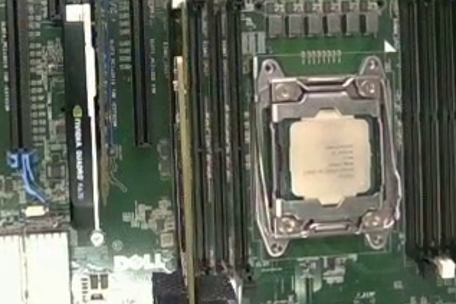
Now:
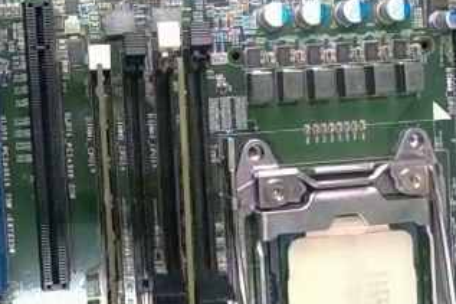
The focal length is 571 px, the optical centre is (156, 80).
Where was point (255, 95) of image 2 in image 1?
[270, 31]
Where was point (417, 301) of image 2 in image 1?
[371, 166]
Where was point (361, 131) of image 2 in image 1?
[338, 57]
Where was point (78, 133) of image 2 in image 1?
[158, 52]
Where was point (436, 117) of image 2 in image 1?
[386, 50]
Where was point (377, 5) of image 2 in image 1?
out of view
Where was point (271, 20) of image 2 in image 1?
out of view
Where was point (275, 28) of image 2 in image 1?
out of view
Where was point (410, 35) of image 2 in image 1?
out of view
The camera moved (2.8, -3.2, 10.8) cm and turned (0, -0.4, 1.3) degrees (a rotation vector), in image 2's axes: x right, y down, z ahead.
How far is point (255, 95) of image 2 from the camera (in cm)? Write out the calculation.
In image 1: (270, 31)
Lens distortion: small
Corrected for the turn = (270, 31) rotated by (0, 0.4, -1.3) degrees = (273, 28)
Parallax in y = 28 - 95 = -67 px
Pixels from centre = 28 - 80 = -52 px
Depth = (focal length * move down - pixels from centre * move ahead) / parallax = (571 * (-3.2) - (-52) * 10.8) / (-67) = (-1827.2 - (-561.6)) / (-67) = -1265.6 / (-67) = 18.9 cm
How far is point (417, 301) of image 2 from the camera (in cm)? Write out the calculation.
In image 1: (371, 166)
Lens distortion: small
Corrected for the turn = (371, 166) rotated by (0, 0.4, -1.3) degrees = (377, 161)
Parallax in y = 161 - 301 = -140 px
Pixels from centre = 161 - 80 = 81 px
Depth = (focal length * move down - pixels from centre * move ahead) / parallax = (571 * (-3.2) - 81 * 10.8) / (-140) = (-1827.2 - 874.8) / (-140) = -2702 / (-140) = 19.3 cm
